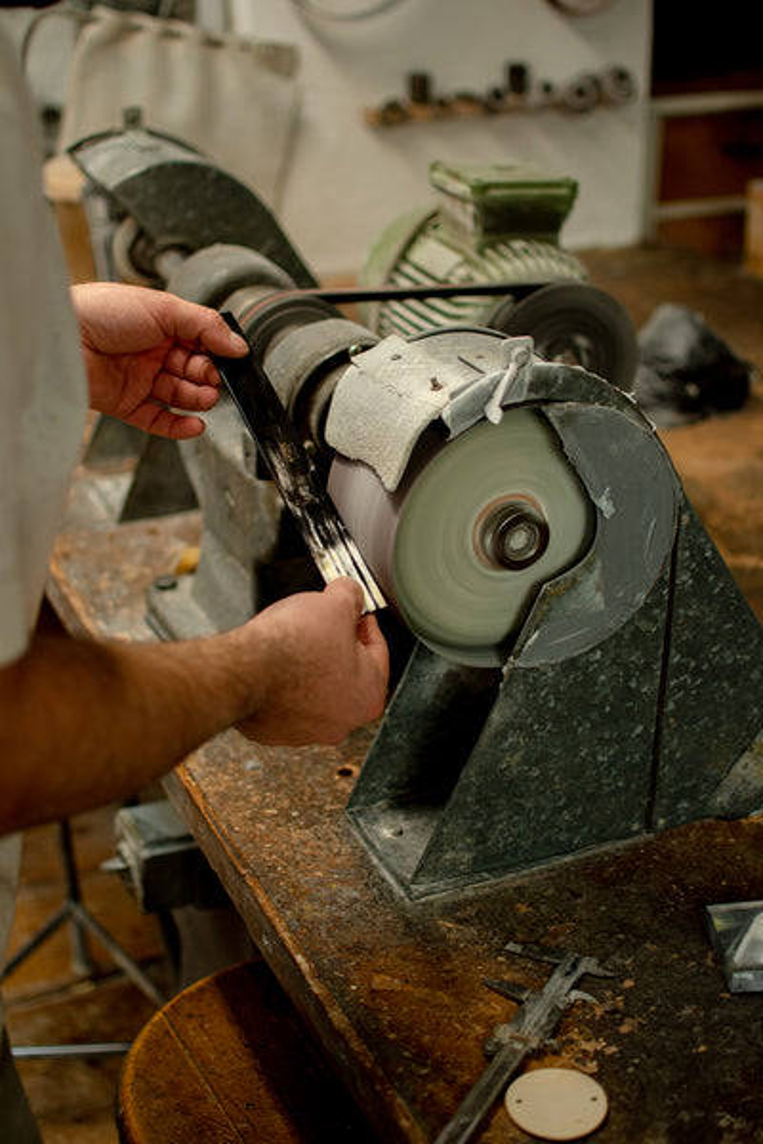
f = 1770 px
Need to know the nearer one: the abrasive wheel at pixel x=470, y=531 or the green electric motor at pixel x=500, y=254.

The abrasive wheel.

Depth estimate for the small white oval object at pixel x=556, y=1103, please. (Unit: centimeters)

104.3 centimeters.

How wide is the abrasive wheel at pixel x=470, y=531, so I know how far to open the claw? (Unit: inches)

5.7 inches.

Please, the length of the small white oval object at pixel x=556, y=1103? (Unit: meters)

0.060 meters.

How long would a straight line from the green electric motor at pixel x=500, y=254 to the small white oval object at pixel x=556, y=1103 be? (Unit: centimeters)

91.9 centimeters.

